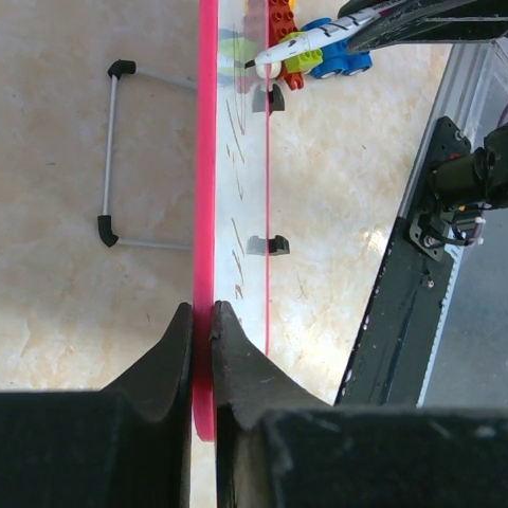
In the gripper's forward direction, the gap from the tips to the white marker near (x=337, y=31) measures 158 millimeters.
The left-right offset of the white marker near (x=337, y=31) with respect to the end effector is 68 millimeters right.
